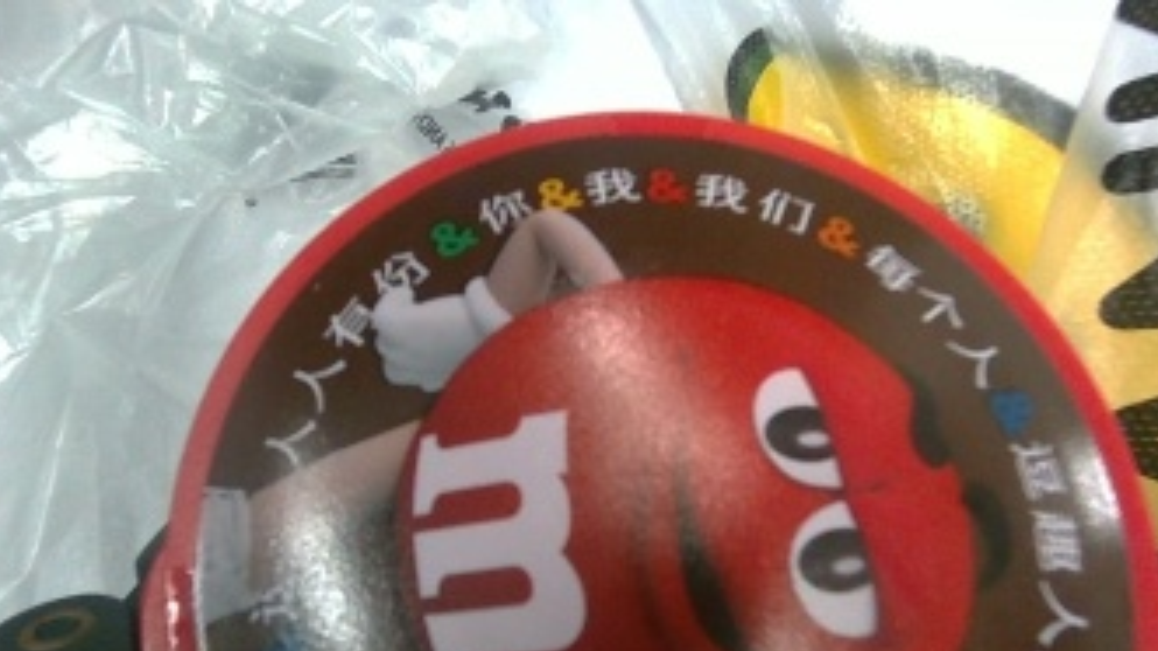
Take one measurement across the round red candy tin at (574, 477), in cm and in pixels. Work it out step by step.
True size ≈ 5.6 cm
Edges: (180, 477), (1131, 477)
Size in pixels = 1131 - 180 = 951 px
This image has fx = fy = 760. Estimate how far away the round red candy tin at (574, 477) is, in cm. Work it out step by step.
Distance from the camera = focal length × true size / size in pixels = 760 × 5.6 / 951 = 4.5 cm
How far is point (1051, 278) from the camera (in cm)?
10.7
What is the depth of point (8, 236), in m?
0.095
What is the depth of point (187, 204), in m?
0.102
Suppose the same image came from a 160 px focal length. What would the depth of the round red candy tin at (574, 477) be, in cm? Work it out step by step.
Distance from the camera = focal length × true size / size in pixels = 160 × 5.6 / 951 = 0.9 cm
